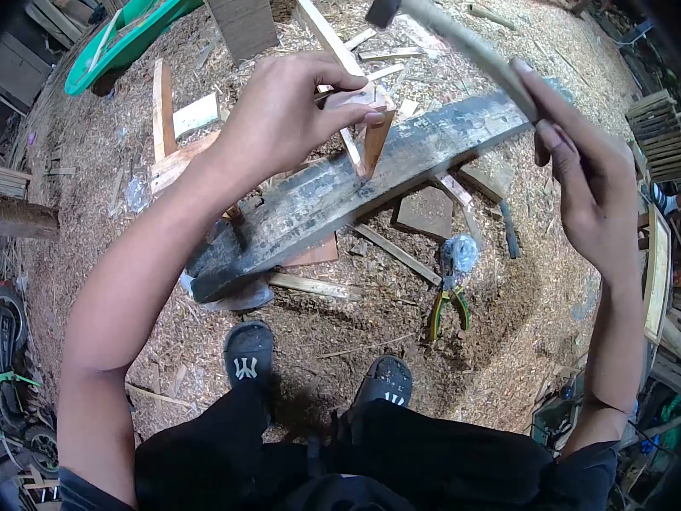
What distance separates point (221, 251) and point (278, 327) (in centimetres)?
20.8

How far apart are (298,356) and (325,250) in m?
0.241

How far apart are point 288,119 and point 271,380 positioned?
52.5cm

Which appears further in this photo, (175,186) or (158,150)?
(158,150)

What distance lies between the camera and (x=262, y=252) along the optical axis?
439mm

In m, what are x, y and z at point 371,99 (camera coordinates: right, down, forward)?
(0.028, -0.138, 0.201)

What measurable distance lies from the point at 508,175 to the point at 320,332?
572 mm

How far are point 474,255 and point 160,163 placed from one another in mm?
569

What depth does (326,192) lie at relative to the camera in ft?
1.467

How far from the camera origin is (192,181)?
0.152 meters

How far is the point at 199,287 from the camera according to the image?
444 millimetres

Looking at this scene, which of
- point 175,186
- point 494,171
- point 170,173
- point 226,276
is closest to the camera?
point 175,186

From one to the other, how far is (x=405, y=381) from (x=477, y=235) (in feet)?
1.214

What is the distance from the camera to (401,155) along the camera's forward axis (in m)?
0.449

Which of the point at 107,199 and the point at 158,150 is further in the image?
the point at 107,199

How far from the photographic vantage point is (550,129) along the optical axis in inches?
4.39

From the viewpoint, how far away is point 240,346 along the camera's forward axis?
0.497 meters

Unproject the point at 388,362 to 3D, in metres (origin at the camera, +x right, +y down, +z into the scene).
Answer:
(0.107, 0.235, 0.536)

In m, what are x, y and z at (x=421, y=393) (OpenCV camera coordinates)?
(0.202, 0.334, 0.555)

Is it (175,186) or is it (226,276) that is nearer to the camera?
(175,186)

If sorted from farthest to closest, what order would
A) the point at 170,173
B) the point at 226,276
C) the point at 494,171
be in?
1. the point at 494,171
2. the point at 226,276
3. the point at 170,173

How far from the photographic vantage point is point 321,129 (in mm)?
176

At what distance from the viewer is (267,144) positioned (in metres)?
0.154
